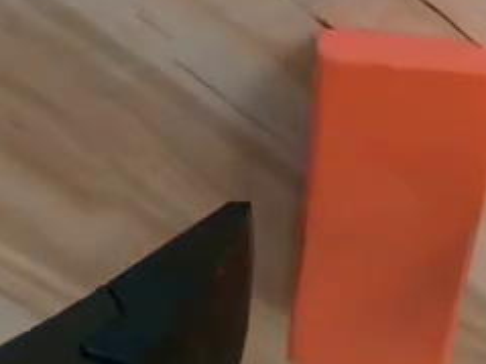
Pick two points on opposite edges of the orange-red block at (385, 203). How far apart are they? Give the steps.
Physical size ≈ 2.8 cm
Edges: (306, 196), (482, 212)
Size in the image = sqrt((482 - 306)^2 + (212 - 196)^2) = 177 px
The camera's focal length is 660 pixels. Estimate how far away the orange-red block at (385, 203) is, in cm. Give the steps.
Distance = focal length * physical size / size in the image = 660 * 2.8 / 177 = 10.4 cm
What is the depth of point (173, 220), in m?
0.12
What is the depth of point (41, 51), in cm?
11.1
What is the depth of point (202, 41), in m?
0.11
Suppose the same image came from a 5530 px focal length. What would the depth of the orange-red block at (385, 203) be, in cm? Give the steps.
Distance = focal length * physical size / size in the image = 5530 * 2.8 / 177 = 87.5 cm
